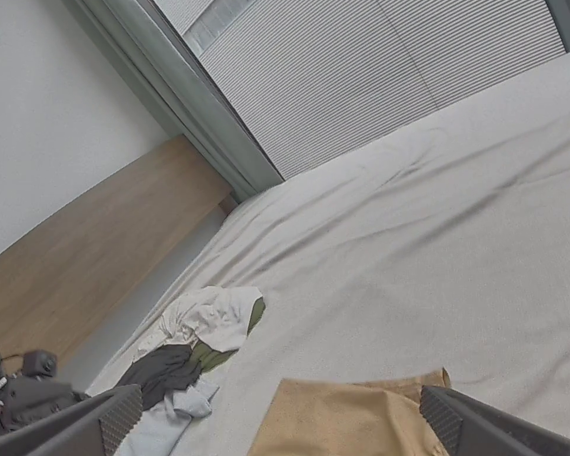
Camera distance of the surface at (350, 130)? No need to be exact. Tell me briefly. About 126 centimeters from the camera.
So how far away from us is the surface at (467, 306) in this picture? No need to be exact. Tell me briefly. Depth: 30 centimeters.
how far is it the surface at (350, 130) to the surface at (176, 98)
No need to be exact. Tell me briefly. Approximately 80 centimeters.
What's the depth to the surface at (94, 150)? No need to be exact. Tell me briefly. I'd say 115 centimeters.
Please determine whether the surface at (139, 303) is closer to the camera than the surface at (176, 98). Yes
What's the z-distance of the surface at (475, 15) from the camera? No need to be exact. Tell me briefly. 84 centimeters from the camera.
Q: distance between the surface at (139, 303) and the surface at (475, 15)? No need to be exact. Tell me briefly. Just about 163 centimeters.
